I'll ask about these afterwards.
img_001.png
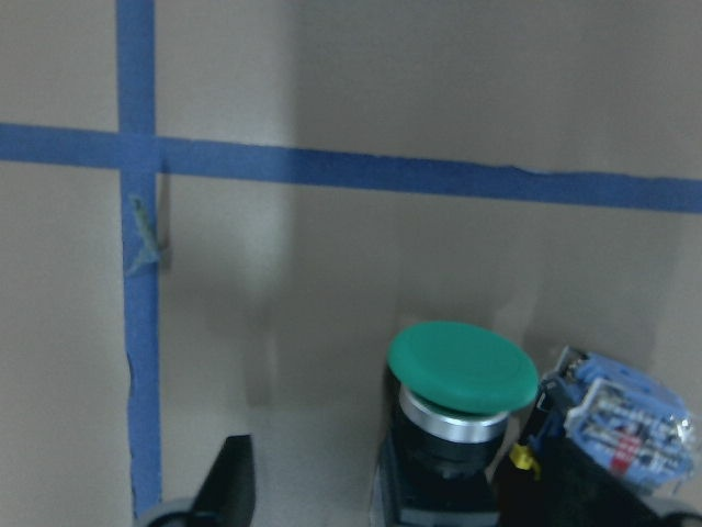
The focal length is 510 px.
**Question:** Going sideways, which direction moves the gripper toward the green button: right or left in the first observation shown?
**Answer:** Right.

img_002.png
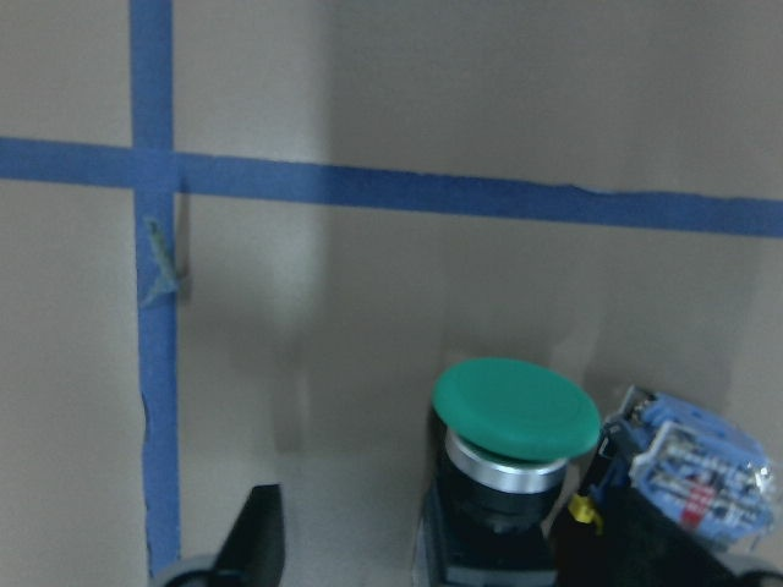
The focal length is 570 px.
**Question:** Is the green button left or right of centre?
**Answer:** Right.

